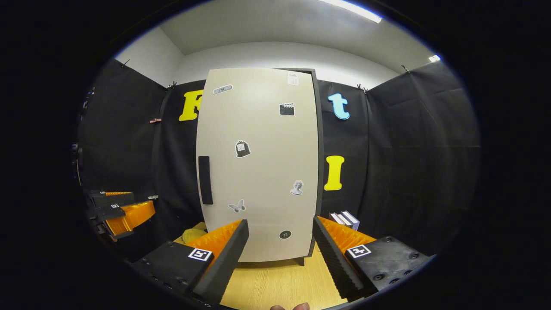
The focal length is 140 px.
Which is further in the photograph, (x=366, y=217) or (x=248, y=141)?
(x=366, y=217)

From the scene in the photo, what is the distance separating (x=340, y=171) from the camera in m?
1.07

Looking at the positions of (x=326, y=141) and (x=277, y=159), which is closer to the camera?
(x=277, y=159)

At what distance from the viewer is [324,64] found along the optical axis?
1.11 metres

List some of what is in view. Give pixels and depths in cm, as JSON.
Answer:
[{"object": "cabinet door", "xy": [258, 163], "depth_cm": 34.5}]

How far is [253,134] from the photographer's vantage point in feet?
1.12

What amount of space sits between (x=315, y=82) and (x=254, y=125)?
0.943ft

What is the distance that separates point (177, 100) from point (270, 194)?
1143mm

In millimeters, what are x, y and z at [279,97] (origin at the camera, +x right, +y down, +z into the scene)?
(8, -195, 359)

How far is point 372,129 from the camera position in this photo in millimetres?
990

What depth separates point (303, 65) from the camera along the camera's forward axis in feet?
3.63

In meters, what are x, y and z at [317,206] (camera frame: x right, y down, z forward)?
(0.131, 0.173, 0.398)

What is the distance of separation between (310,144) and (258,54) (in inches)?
55.86

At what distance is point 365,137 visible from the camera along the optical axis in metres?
1.04

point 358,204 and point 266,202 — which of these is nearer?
point 266,202

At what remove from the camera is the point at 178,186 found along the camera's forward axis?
0.84m

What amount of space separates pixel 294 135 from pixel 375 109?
109.0cm

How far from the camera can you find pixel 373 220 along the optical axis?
86.8 cm
